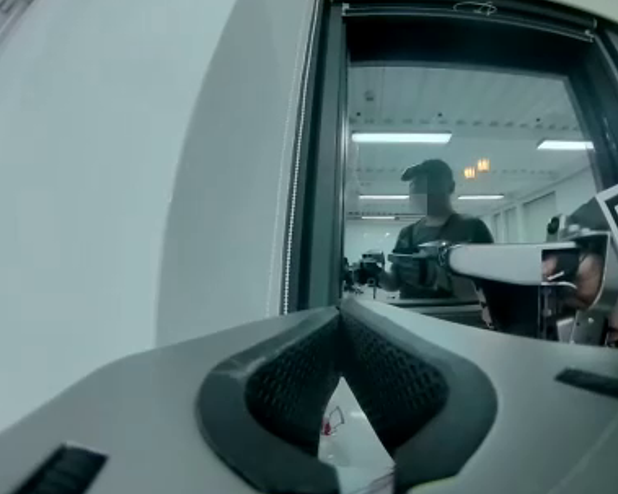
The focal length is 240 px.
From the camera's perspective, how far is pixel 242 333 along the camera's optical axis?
0.274ft

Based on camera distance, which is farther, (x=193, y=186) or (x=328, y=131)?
(x=328, y=131)

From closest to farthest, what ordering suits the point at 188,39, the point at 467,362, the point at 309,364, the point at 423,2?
1. the point at 467,362
2. the point at 309,364
3. the point at 188,39
4. the point at 423,2

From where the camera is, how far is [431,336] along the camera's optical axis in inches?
2.84

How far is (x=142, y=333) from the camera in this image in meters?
0.154

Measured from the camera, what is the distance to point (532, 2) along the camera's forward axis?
28.4 cm

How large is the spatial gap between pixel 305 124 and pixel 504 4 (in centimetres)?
66.0

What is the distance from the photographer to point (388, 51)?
21.26 inches

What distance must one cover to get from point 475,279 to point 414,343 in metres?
0.148

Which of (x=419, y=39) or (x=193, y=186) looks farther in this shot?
(x=419, y=39)

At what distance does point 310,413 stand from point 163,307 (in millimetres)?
123

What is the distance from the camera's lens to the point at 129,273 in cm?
15.7

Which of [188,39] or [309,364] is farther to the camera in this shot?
[188,39]

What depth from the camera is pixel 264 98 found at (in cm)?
26.2

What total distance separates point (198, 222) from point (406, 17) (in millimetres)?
676

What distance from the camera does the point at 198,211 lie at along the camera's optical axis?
0.629 feet

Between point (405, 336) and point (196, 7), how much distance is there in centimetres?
33.1

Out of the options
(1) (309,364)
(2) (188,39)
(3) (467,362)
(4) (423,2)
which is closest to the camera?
(3) (467,362)

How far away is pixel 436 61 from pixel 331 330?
0.824 m

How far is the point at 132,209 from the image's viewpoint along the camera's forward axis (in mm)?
162

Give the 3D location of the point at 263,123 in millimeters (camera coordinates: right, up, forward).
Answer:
(-58, 146, 268)

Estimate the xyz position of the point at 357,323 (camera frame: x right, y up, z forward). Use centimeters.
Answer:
(1.9, -3.1, 9.9)

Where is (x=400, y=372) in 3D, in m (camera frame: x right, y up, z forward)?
(0.029, -0.043, 0.077)
